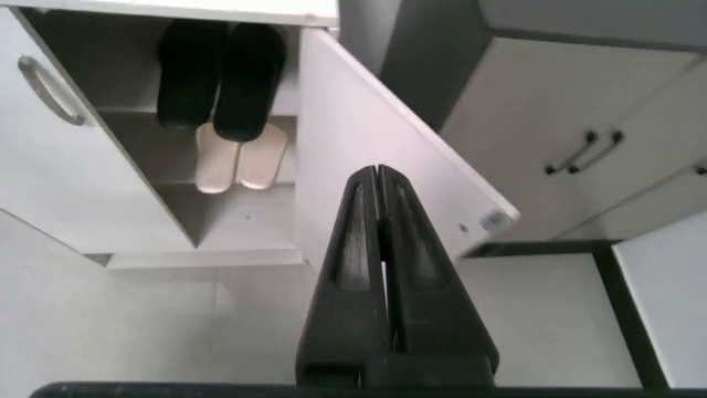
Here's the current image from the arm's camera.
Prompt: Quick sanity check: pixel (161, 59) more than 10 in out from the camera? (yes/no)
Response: Yes.

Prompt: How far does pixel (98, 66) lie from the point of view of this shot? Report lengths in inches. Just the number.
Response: 21.5

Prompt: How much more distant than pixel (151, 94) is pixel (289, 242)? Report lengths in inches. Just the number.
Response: 19.0

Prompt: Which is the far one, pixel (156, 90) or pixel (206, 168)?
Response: pixel (206, 168)

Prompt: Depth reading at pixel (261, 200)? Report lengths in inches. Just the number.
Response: 41.4

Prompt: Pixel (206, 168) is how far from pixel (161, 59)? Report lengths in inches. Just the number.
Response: 10.4

